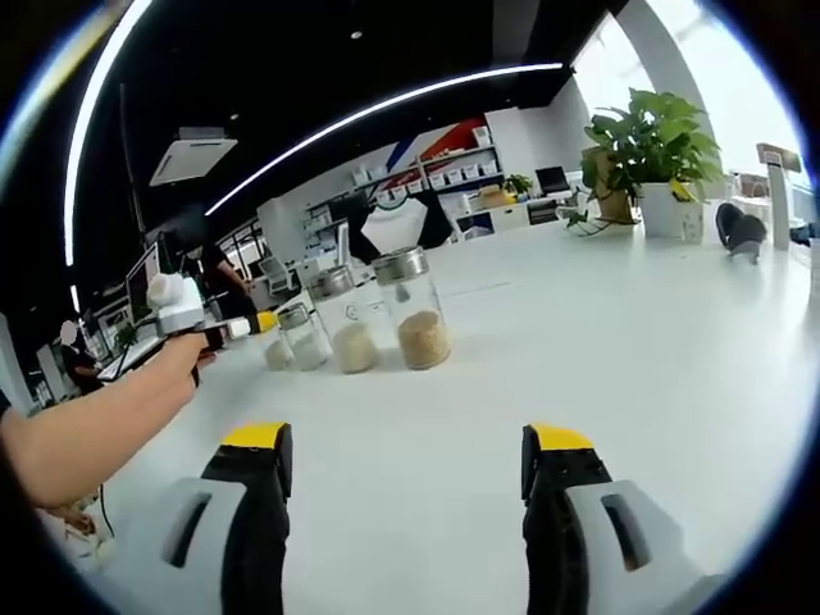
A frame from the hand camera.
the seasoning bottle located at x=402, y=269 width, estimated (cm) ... 4.9
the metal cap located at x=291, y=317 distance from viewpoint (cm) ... 33.5
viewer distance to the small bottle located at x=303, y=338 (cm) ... 34.7
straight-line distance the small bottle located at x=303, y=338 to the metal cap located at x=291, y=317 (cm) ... 3.4
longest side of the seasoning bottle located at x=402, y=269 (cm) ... 12.4
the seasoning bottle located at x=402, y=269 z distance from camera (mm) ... 250
